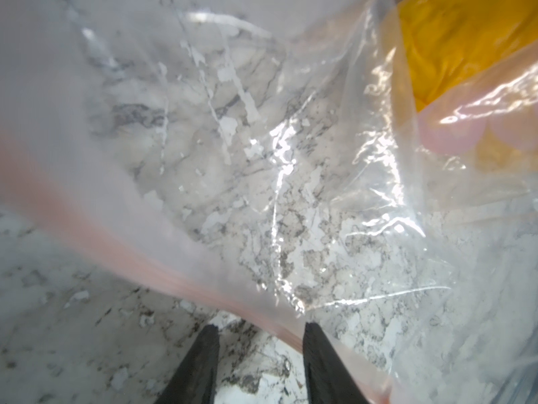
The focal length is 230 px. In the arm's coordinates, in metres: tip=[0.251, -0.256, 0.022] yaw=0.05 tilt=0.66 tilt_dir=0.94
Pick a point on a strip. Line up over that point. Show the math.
Strip: pixel (125, 252)
Spot straight below the gripper: (246, 323)
Offset right in the picture: about -0.048 m
Offset up in the picture: about 0.034 m
Picture right, in the arm's axes = (cos(yaw), sin(yaw)) = (cos(0.05), sin(0.05)) = (0.999, 0.050)
Picture up, in the arm's axes = (-sin(yaw), cos(yaw)) = (-0.050, 0.999)
Move = offset right * picture right + offset up * picture up = -0.048 * (0.999, 0.050) + 0.034 * (-0.050, 0.999) = (-0.050, 0.032) m
Target = tip + move = (0.251, -0.256) + (-0.050, 0.032) = (0.201, -0.224) m
Distance to move = sqrt((-0.050)^2 + 0.032^2) = 0.059 m
Lined up already (within 0.02 m)? 0.059 >= 0.02, so no
